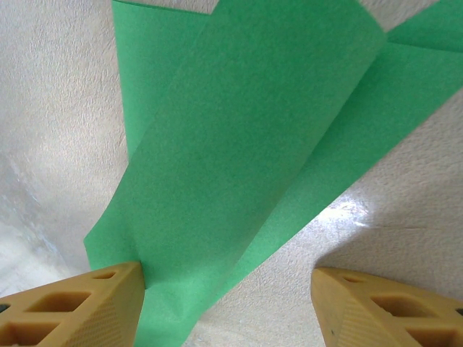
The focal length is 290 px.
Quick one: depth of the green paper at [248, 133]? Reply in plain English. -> I'd estimate 6.5 centimetres.
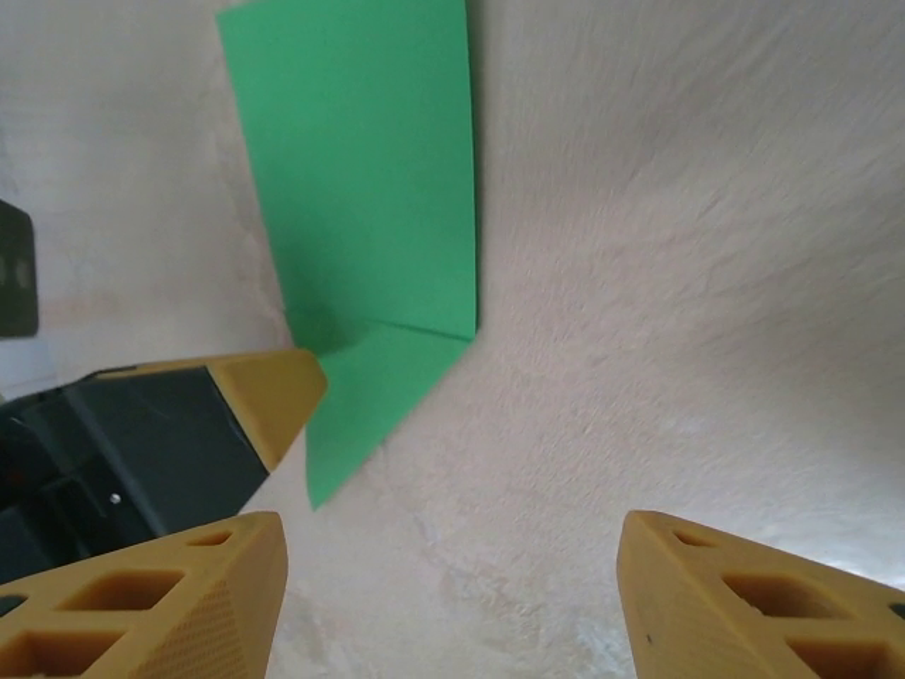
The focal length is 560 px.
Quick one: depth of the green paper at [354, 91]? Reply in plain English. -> I'd estimate 17.3 centimetres.
